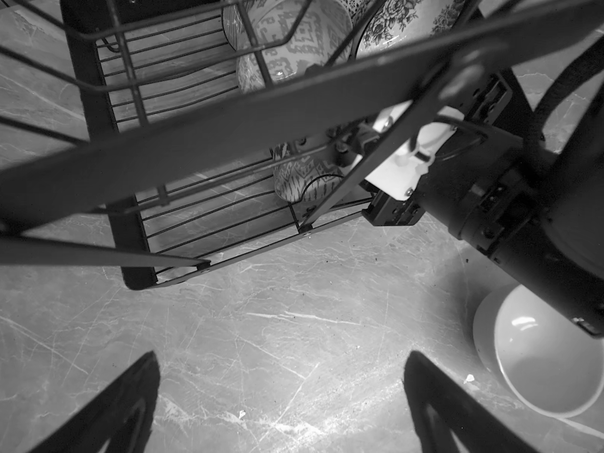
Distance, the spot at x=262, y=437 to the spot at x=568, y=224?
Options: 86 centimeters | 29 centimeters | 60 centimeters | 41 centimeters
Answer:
29 centimeters
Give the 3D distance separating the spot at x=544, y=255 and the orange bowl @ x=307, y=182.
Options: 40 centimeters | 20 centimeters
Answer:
20 centimeters
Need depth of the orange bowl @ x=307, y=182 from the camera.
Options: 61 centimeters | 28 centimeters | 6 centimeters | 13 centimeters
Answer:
28 centimeters
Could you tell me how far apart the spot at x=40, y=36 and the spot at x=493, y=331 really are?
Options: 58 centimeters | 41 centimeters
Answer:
58 centimeters
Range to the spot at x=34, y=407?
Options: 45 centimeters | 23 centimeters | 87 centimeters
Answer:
23 centimeters
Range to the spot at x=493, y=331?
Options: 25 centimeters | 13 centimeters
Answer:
25 centimeters
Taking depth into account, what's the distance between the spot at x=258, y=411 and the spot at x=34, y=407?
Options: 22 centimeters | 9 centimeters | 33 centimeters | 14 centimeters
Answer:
22 centimeters
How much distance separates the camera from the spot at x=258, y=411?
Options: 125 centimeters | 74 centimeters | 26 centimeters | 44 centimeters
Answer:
26 centimeters
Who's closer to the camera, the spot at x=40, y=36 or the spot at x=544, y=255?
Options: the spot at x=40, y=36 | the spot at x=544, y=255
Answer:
the spot at x=544, y=255
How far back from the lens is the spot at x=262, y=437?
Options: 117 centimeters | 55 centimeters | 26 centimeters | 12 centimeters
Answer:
26 centimeters
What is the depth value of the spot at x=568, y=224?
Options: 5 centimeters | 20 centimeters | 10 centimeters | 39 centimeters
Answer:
10 centimeters
